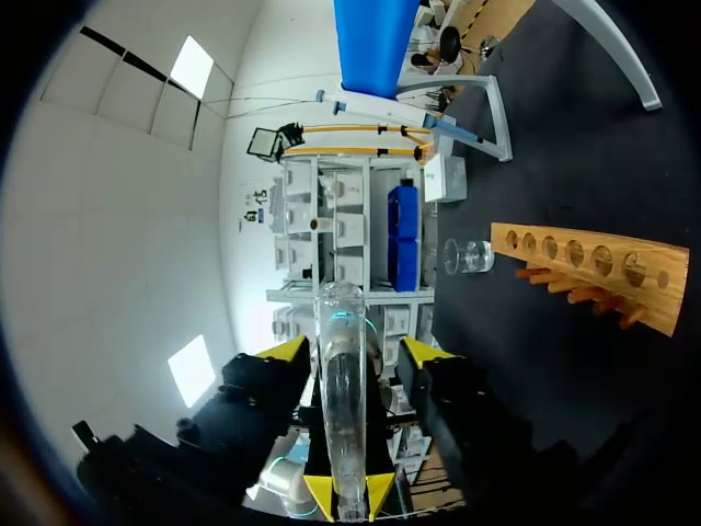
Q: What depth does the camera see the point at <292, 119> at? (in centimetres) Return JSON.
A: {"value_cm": 217.2}
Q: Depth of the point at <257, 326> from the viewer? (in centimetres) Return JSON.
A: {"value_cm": 252.2}
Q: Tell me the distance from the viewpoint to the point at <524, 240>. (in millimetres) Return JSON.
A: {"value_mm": 183}
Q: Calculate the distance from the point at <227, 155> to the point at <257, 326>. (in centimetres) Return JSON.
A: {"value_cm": 208.0}
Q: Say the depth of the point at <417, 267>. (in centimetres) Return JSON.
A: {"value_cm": 182.4}
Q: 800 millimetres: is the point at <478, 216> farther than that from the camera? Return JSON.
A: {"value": false}
